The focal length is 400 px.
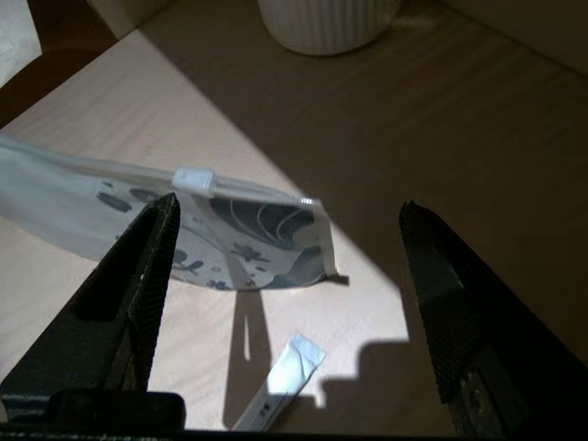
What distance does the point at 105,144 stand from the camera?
254 millimetres

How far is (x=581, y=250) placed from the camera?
0.589 ft

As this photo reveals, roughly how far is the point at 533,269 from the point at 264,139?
149 mm

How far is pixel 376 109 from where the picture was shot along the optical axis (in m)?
0.229

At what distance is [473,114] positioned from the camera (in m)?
0.216

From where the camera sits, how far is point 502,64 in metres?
0.225

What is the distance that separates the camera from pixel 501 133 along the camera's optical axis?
8.22 inches

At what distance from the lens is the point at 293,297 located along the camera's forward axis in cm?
19.2

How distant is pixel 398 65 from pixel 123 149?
7.04 inches

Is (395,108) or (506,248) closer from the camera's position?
(506,248)

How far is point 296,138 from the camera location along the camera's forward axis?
0.230 m

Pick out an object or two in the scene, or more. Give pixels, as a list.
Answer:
- printed bag [244, 238]

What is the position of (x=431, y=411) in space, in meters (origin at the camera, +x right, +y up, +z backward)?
(0.055, -0.077, -0.163)

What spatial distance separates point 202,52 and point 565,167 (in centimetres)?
22.7

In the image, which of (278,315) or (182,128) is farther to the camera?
(182,128)

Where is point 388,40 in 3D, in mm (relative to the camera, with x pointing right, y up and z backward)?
(58, 111, -247)

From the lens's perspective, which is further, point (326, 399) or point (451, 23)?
point (451, 23)

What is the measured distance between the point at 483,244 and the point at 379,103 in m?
0.096
